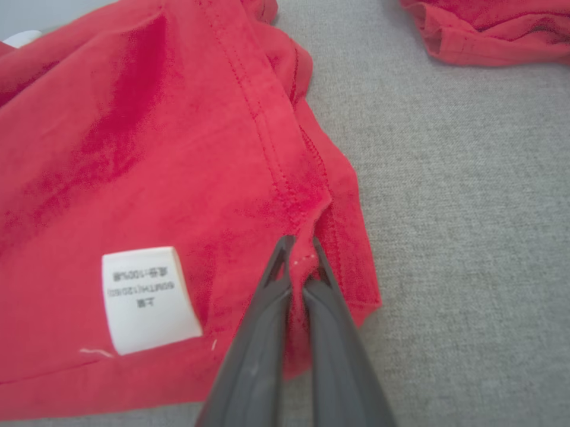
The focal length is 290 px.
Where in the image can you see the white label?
(145, 299)

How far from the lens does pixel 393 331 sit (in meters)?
0.086

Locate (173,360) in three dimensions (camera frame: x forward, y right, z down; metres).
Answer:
(0.091, -0.034, 0.045)

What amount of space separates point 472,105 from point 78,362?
0.180 meters

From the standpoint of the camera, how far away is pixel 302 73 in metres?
0.141

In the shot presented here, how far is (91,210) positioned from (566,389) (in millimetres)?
171

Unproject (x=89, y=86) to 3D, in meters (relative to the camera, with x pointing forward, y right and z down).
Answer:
(0.129, -0.083, -0.055)

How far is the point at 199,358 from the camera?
0.090m

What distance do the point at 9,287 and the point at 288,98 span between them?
13.0cm

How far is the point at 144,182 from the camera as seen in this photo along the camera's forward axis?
0.122 meters

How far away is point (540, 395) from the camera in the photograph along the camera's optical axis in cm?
7.5

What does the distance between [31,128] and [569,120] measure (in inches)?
9.01

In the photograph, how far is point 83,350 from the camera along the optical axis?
0.097m

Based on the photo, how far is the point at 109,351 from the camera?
96 mm

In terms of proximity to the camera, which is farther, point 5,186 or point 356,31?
point 356,31

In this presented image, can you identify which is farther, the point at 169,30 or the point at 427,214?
the point at 169,30

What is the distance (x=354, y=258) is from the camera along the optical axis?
0.096 metres

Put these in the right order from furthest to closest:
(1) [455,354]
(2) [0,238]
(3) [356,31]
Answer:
(3) [356,31] → (2) [0,238] → (1) [455,354]
